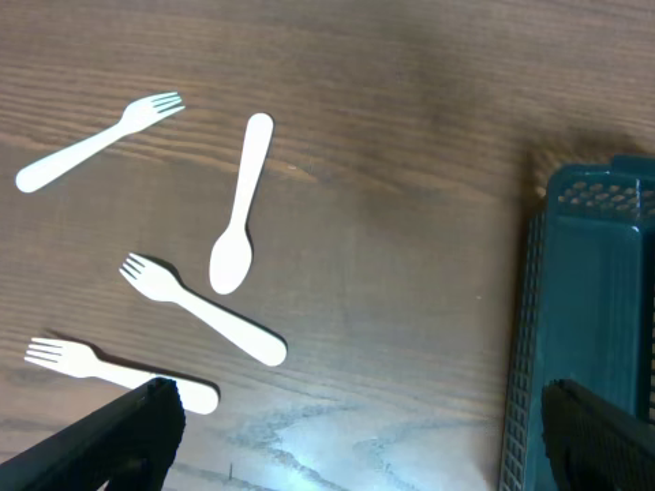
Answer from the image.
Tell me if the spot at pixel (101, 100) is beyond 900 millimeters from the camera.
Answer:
no
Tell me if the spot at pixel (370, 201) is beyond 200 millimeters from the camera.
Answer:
yes
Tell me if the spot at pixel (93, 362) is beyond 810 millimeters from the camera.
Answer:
no
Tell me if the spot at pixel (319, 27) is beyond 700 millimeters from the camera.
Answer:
no
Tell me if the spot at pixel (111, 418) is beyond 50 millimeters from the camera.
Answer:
yes
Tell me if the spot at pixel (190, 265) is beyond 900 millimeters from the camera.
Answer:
no
